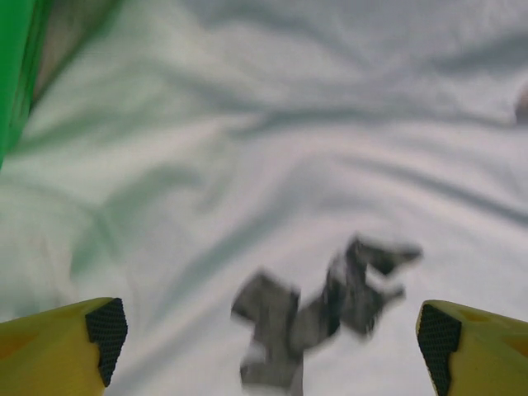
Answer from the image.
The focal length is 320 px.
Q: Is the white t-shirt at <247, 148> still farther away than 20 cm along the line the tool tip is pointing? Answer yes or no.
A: no
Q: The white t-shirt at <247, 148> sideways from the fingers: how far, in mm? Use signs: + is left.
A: 13
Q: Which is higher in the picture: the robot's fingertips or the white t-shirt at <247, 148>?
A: the white t-shirt at <247, 148>
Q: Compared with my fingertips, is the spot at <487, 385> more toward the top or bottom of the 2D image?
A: bottom
